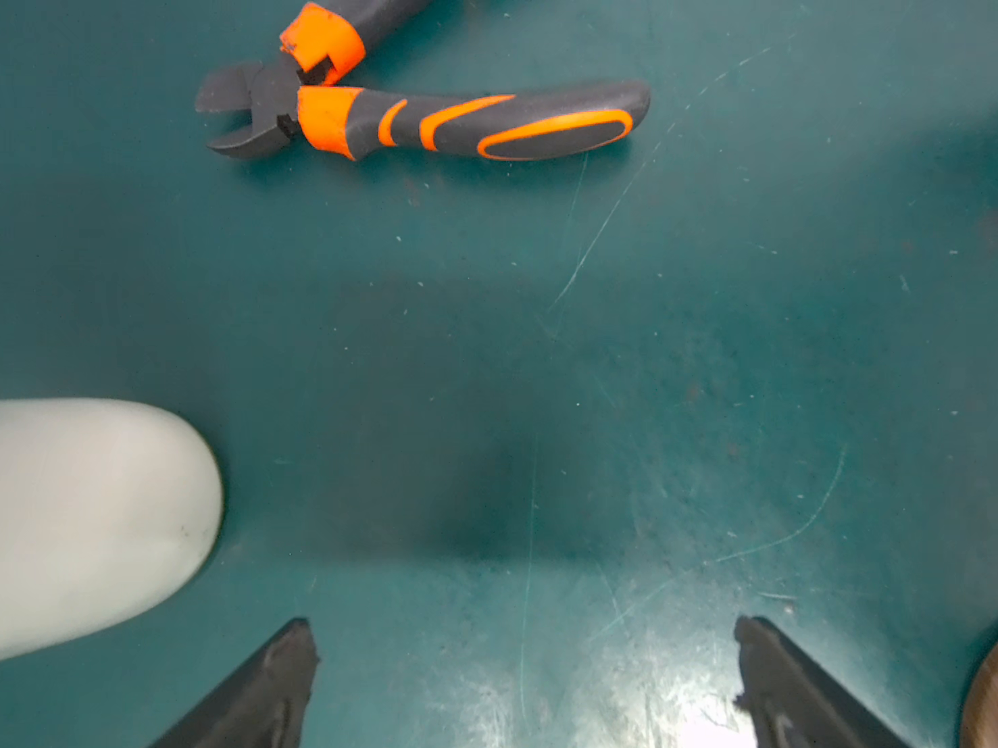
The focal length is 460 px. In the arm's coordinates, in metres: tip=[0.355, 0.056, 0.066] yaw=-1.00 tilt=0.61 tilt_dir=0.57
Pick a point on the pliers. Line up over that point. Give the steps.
Pliers: pixel (351, 122)
Spot straight below the gripper: (522, 585)
Error right in the image ≈ -0.057 m
Error up in the image ≈ 0.143 m
Image right, in the arm's axes = (cos(yaw), sin(yaw)) = (cos(-1.00), sin(-1.00)) = (0.540, -0.841)
Image up, in the arm's axes = (-sin(yaw), cos(yaw)) = (0.841, 0.540)
Move = error right · image right + error up · image up = -0.057 · (0.540, -0.841) + 0.143 · (0.841, 0.540) = (0.089, 0.125) m
Goal = tip + move = (0.355, 0.056) + (0.089, 0.125) = (0.444, 0.181) m
Length of the move = √(0.089² + 0.125²) = 0.153 m
Lined up before the move (within 0.02 m)? 0.153 ≥ 0.02, so no
